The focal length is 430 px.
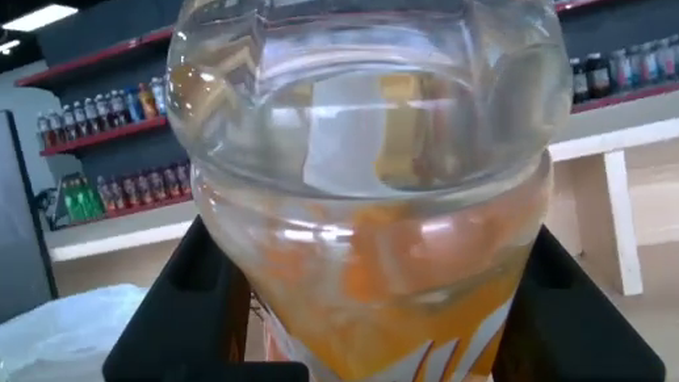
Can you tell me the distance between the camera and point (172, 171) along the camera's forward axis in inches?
85.85

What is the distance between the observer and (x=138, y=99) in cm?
211.8

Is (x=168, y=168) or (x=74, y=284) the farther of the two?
(x=168, y=168)

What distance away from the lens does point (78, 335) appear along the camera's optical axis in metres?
0.437

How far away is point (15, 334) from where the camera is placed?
15.98 inches

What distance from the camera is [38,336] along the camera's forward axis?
0.416 metres

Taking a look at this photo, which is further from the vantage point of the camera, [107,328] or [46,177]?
[46,177]

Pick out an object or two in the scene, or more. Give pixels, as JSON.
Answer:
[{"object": "orange bottle", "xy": [367, 204]}]

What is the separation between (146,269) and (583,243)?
0.599 meters

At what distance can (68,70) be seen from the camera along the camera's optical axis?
212.4cm

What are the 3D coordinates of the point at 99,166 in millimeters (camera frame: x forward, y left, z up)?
(2286, 1298, 136)

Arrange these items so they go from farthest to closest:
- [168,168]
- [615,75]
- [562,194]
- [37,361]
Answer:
[168,168] → [615,75] → [562,194] → [37,361]

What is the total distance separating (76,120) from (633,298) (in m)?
2.356

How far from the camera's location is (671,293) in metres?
0.457

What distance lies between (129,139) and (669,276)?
7.551ft

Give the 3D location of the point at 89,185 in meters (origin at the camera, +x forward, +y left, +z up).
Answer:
(2.244, 1.323, 0.028)

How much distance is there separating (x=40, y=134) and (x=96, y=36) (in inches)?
23.02

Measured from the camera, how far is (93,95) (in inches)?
89.37
